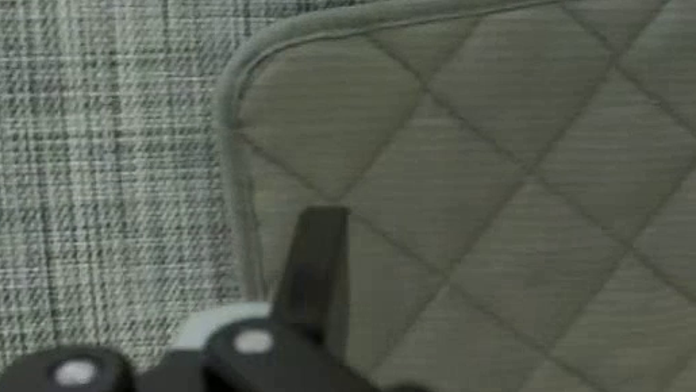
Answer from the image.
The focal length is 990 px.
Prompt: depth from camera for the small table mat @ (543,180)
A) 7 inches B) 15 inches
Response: B

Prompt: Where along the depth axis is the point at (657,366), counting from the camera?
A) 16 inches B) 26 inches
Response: A

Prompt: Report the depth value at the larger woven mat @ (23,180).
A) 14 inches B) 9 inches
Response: A

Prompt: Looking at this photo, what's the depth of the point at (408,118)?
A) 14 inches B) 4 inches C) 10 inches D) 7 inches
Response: A

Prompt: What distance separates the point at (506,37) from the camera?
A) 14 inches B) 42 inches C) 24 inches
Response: A

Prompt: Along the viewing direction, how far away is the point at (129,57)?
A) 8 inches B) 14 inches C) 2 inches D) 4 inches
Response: B

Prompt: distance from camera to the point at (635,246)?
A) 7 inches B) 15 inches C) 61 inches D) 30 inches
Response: B

